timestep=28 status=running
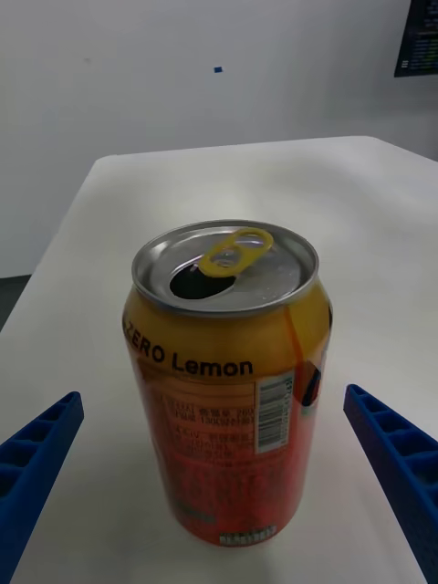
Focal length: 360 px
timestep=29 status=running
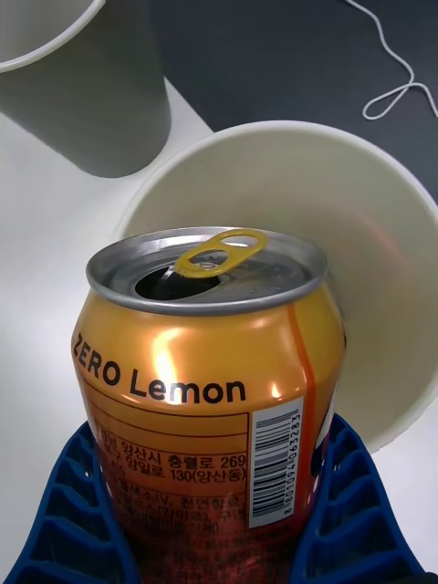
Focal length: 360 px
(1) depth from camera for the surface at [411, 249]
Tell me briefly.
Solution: It's 9.1 in away.
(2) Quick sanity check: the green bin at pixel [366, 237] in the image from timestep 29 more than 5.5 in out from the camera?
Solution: Yes.
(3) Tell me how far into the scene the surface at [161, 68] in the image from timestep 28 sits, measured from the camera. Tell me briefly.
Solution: Estimated at 55.2 in.
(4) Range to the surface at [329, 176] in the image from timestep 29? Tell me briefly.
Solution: I'd estimate 9.7 in.
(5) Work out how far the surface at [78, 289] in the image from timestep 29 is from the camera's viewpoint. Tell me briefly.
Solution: 18.9 in, roughly.
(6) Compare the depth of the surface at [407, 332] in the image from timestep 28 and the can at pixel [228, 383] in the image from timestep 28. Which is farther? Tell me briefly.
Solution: That would be the surface at [407, 332] in the image from timestep 28.
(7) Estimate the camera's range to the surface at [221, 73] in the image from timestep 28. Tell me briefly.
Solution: Maybe 57.2 in.
